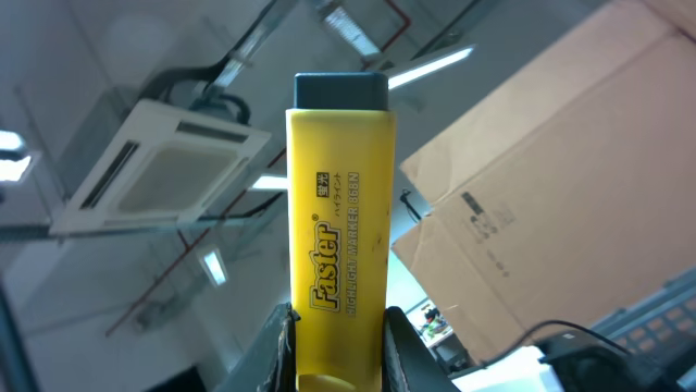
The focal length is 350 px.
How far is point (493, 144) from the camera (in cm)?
101.8
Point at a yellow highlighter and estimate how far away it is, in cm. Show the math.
Position in the image: (342, 124)
Opposite edges: (289, 232), (388, 232)
Span in the image = 388 − 289 = 99 px
Physical span ≈ 2.3 cm
Depth = focal length × physical span ÷ span in the image = 350 × 2.3 ÷ 99 = 8.1 cm
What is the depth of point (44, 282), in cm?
352.0
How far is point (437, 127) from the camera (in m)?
3.63
